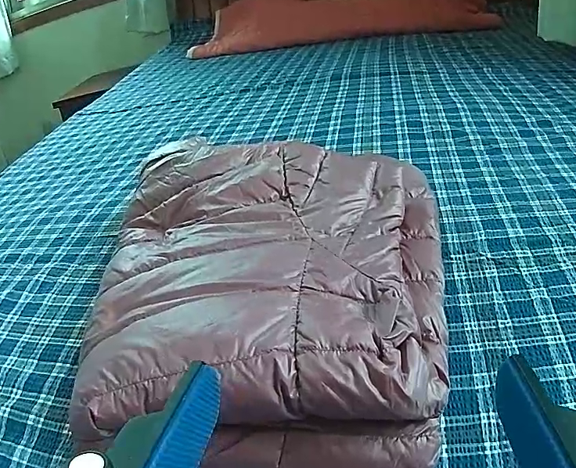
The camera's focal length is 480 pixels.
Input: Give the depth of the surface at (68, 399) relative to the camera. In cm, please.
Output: About 34.2 centimeters from the camera.
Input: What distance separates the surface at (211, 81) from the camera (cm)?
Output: Roughly 118.8 centimeters.
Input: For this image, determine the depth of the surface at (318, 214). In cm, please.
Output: The surface at (318, 214) sits about 36.7 centimeters away.
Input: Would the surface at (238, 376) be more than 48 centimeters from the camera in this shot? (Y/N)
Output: N
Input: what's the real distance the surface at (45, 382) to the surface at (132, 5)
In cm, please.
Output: approx 183.7 centimeters
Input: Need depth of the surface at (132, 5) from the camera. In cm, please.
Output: I'd say 178.7 centimeters.
